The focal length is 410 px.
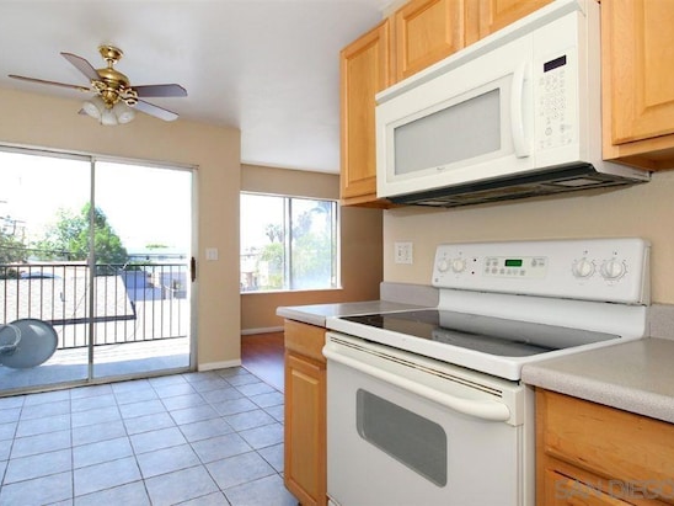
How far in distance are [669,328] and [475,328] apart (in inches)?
19.6

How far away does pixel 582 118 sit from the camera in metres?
0.99

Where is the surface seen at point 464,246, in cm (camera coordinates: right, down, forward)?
(51, -2, 164)

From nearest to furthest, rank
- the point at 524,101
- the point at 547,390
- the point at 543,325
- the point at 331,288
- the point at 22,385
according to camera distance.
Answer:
1. the point at 547,390
2. the point at 524,101
3. the point at 543,325
4. the point at 22,385
5. the point at 331,288

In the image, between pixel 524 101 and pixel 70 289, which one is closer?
pixel 524 101

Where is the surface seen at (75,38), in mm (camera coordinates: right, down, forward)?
(-1467, -1203, 2363)

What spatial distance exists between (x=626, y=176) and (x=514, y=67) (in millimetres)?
421

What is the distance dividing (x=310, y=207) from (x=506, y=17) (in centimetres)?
511

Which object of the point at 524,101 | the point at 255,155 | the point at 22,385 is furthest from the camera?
the point at 255,155

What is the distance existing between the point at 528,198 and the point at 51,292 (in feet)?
11.8

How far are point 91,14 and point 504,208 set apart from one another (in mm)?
2216

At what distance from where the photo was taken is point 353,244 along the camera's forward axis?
659 cm

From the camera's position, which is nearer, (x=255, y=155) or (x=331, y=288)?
(x=255, y=155)

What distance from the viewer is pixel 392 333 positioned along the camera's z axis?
118 cm

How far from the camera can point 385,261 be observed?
6.93 ft

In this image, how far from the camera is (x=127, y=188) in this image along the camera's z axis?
3651 mm

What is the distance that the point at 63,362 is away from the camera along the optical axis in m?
3.49

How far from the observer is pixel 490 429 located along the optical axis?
2.89 ft

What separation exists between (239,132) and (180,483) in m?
3.13

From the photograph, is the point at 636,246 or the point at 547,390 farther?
the point at 636,246

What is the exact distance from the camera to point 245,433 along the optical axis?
249 centimetres

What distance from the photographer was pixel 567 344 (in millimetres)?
1022

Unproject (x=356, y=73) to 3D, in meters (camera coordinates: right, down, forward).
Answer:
(0.09, -0.80, 1.85)
